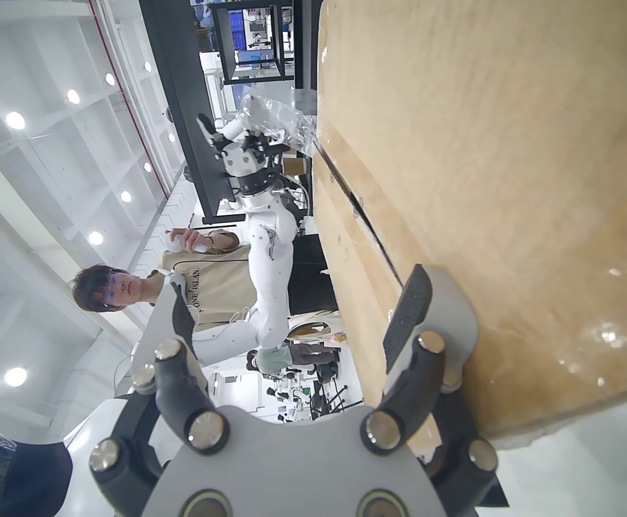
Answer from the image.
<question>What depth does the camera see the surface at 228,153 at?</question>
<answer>About 0.429 m</answer>
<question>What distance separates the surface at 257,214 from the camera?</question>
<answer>About 0.493 m</answer>
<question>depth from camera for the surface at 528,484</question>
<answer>About 0.204 m</answer>
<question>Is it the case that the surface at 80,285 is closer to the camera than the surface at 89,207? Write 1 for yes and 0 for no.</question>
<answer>1</answer>
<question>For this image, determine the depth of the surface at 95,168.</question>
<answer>About 3.983 m</answer>
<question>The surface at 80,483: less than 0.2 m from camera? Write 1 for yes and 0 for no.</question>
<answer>0</answer>
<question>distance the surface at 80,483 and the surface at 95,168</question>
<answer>About 5.362 m</answer>
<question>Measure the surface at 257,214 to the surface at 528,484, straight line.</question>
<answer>About 0.534 m</answer>
